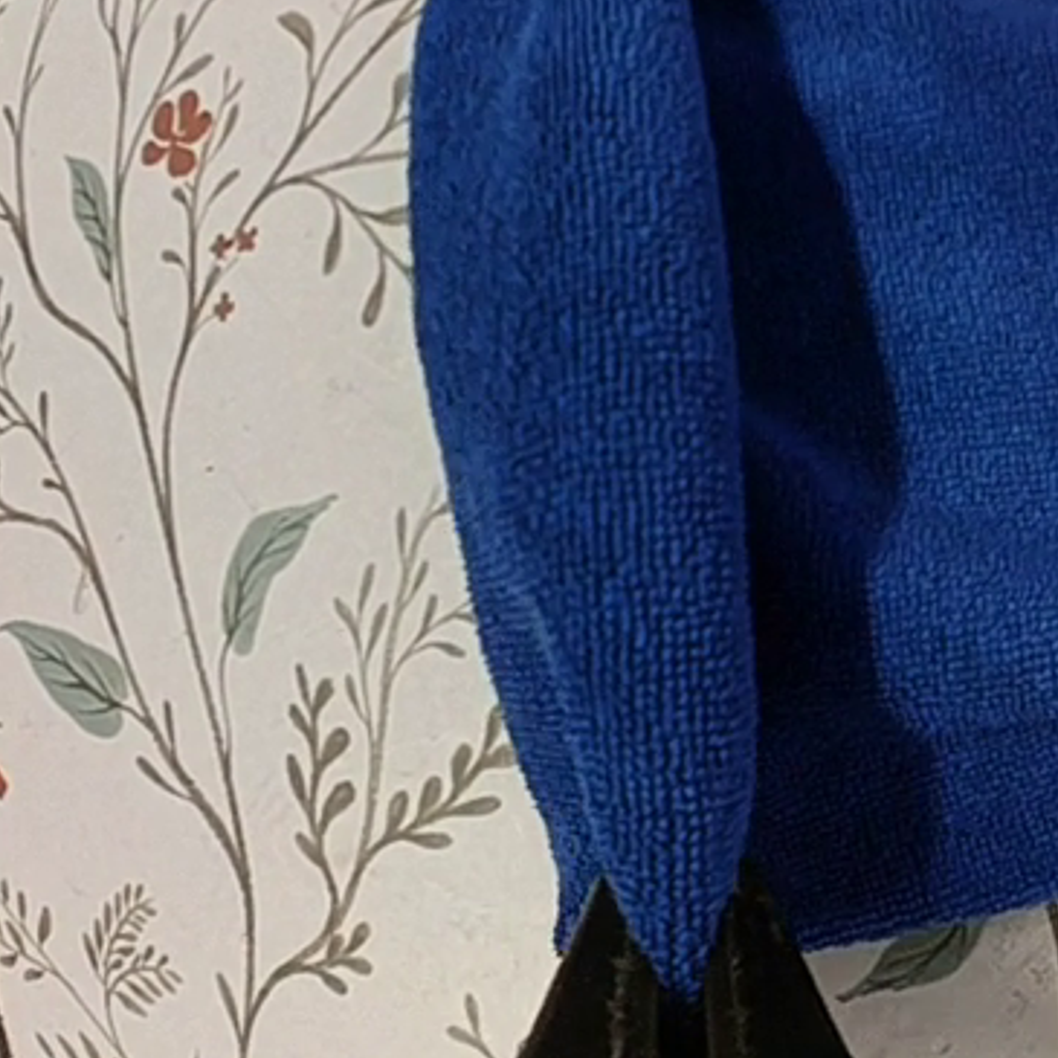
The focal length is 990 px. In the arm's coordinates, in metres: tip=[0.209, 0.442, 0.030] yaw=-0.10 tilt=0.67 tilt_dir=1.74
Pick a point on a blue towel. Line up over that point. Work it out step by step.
Blue towel: at (1007, 265)
Going straight down, the gripper lands at: (681, 892)
Gap right in the image ≈ 0.038 m
Gap up in the image ≈ 0.068 m
Image right, in the arm's axes = (cos(yaw), sin(yaw)) = (cos(-0.10), sin(-0.10)) = (0.995, -0.100)
Image up, in the arm's axes = (-sin(yaw), cos(yaw)) = (0.100, 0.995)
Move = gap right × image right + gap up × image up = 0.038 × (0.995, -0.100) + 0.068 × (0.100, 0.995) = (0.045, 0.064) m
Target = tip + move = (0.209, 0.442) + (0.045, 0.064) = (0.254, 0.506) m
Length of the move = √(0.045² + 0.064²) = 0.078 m
Lined up already (within 0.02 m)? 0.078 ≥ 0.02, so no
